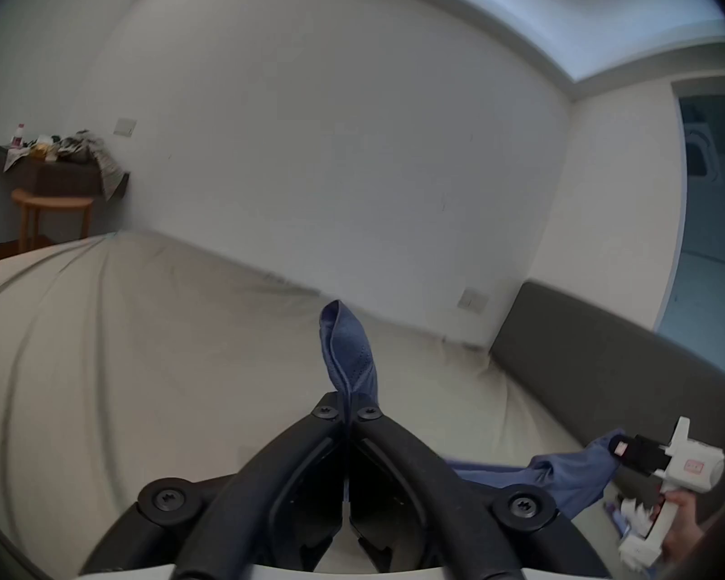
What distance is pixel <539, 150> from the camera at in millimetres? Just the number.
1136
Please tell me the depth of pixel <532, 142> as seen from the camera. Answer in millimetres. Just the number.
1120
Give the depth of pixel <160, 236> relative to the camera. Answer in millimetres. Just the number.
950
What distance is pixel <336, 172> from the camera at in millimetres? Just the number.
1079
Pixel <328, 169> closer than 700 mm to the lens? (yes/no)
no
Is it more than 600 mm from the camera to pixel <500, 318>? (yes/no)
yes
